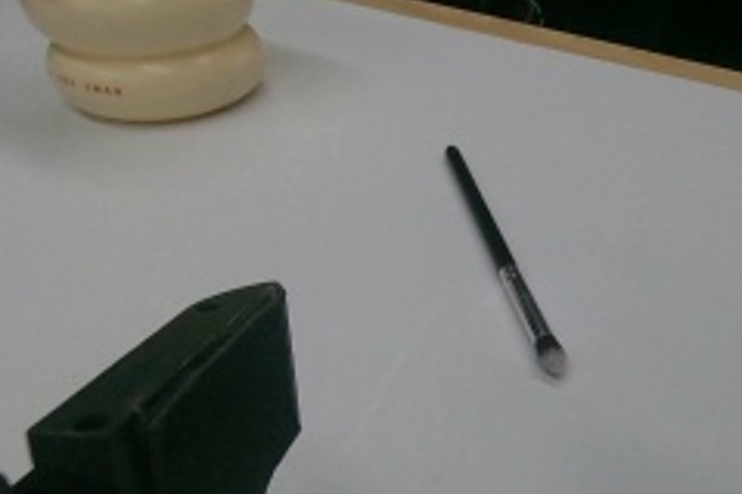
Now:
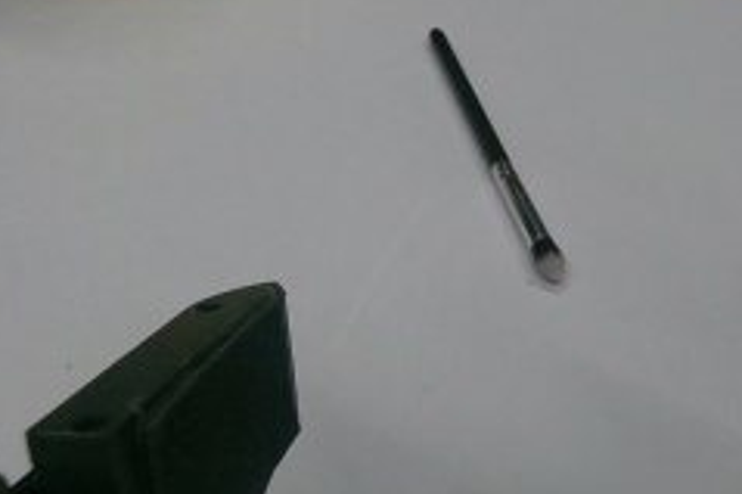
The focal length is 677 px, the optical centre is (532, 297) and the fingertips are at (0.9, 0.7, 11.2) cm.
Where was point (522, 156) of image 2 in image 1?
[526, 258]
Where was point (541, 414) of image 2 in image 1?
out of view
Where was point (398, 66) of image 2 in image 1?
[416, 182]
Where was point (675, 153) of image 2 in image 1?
[674, 250]
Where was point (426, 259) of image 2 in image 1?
[437, 358]
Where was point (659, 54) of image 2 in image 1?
[663, 158]
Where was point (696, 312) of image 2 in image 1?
[694, 400]
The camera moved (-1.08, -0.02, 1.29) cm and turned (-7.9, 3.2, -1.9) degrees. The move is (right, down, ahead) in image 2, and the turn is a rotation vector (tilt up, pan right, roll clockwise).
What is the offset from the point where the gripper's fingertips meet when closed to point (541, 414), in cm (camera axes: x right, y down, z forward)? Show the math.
Same point in image 1: out of view, so can't triangulate
Depth ≈ 16.7 cm
Right of the camera = (x - centre x) * depth / focal length = (541 - 532) * 16.7 / 677 = 0.2 cm
Down from the camera = (y - centre y) * depth / focal length = (414 - 297) * 16.7 / 677 = 2.9 cm
From the fingertips = (right, down, depth) - fingertips = (0.2, 2.9, 16.7) - (0.9, 0.7, 11.2) = (-0.7, 2.2, 5.5) cm
If I closed now, would that point be between the fingertips? no
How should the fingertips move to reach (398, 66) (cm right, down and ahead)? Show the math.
Same point in image 1: (416, 182)
Lens distortion: small
Corrected for the turn = (416, 182) rotated by (7.9, -3.2, 1.9) degrees = (378, 76)
Disparity in x = 378 - 398 = -20 px
Pixels from centre = 378 - 532 = -154 px
Depth = (focal length * move right - pixels from centre * move ahead) / disparity = (677 * (-1.08) - (-154) * 1.29) / (-20) = (-731.16 - (-198.66)) / (-20) = -532.5 / (-20) = 26.6 cm
Right of the camera = (x - centre x) * depth / focal length = (398 - 532) * 26.6 / 677 = -5.3 cm
Down from the camera = (y - centre y) * depth / focal length = (66 - 297) * 26.6 / 677 = -9.1 cm
From the fingertips = (right, down, depth) - fingertips = (-5.3, -9.1, 26.6) - (0.9, 0.7, 11.2) = (-6.2, -9.8, 15.4) cm
If I closed now, would that point be between the fingertips? no
